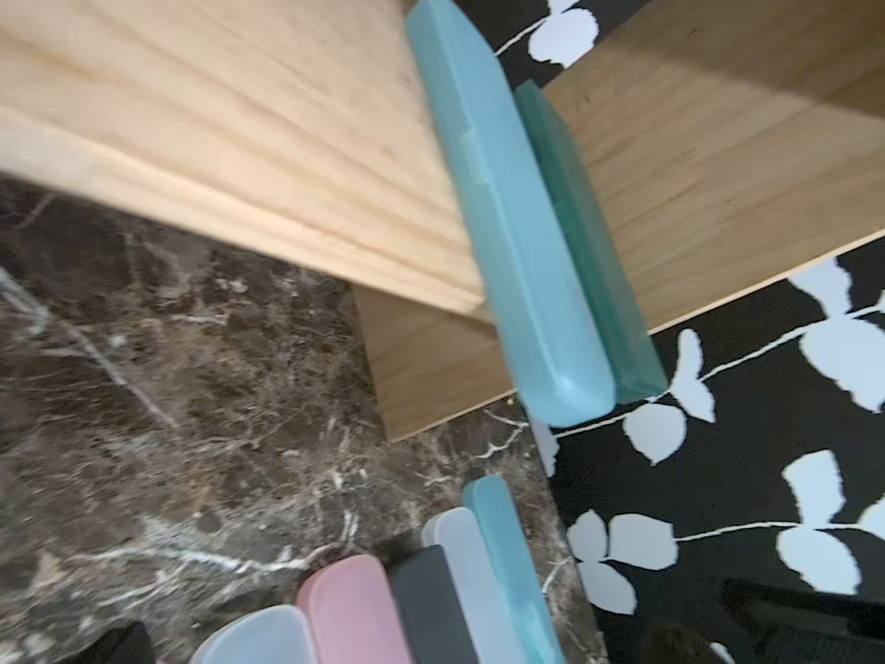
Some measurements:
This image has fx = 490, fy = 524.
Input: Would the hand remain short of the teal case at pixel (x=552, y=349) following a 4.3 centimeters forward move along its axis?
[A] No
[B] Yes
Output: [B]
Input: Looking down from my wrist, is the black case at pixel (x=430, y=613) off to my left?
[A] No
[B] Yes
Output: [A]
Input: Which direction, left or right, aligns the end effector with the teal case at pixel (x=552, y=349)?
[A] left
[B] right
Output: [B]
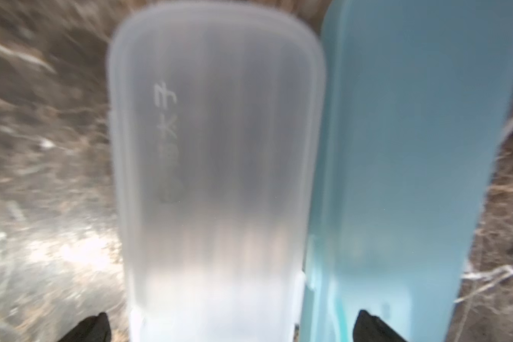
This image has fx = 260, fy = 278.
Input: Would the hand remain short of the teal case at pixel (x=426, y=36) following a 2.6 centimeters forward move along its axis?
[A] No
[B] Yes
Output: [B]
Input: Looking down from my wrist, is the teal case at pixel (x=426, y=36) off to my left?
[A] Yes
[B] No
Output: [B]
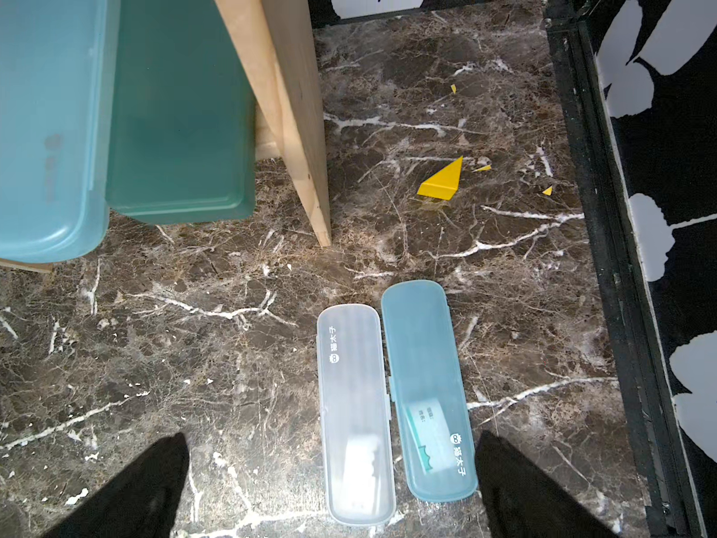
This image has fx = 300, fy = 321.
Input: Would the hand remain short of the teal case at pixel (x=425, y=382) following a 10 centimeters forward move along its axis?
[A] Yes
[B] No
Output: [A]
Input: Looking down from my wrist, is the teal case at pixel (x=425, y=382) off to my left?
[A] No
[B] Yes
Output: [A]
